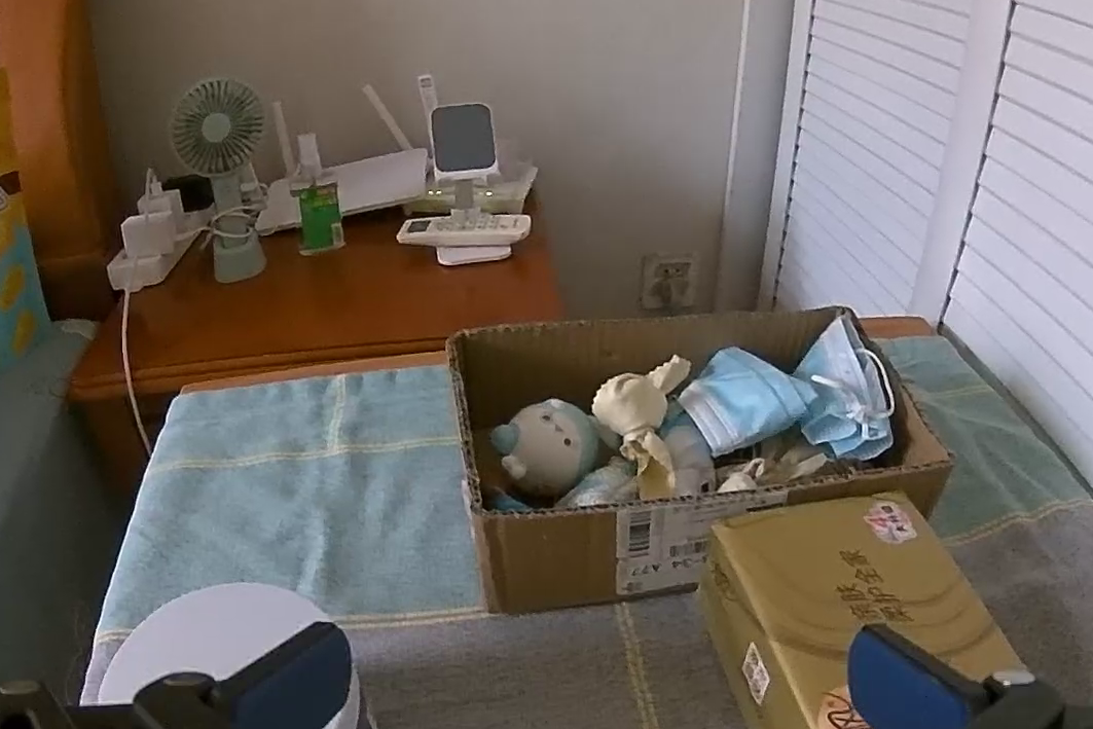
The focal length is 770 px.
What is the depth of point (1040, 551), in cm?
36.5
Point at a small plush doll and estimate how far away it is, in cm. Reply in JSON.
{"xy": [548, 447], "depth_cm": 35.8}
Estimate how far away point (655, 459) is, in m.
0.359
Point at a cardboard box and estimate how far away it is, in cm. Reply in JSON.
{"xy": [789, 586], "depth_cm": 28.1}
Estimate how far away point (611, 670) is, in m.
0.321
